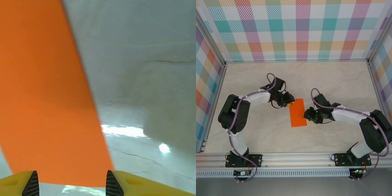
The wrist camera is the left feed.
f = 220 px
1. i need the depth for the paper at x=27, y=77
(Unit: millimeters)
Close to 133mm.
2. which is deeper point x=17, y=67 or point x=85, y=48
Point x=17, y=67, it's more distant.
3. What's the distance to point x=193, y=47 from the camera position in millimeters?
Close to 88mm.
